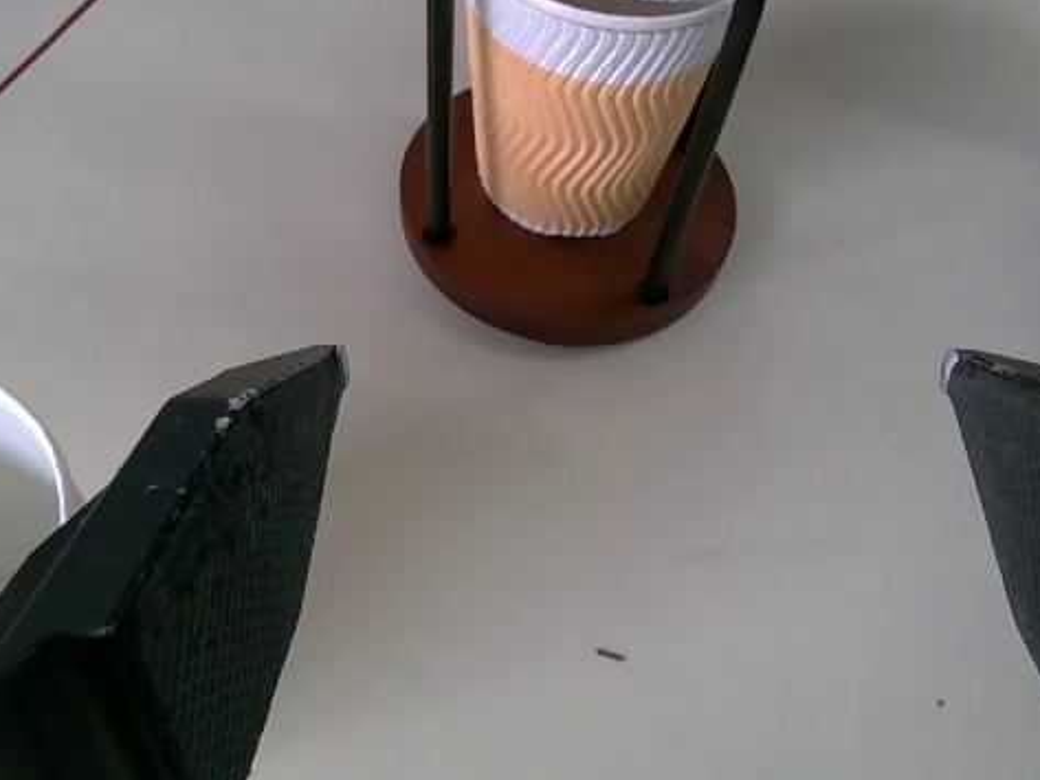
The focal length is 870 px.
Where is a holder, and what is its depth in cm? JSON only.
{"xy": [550, 288], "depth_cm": 23.8}
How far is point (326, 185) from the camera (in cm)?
25.5
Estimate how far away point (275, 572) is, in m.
0.078
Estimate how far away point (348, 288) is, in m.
0.238
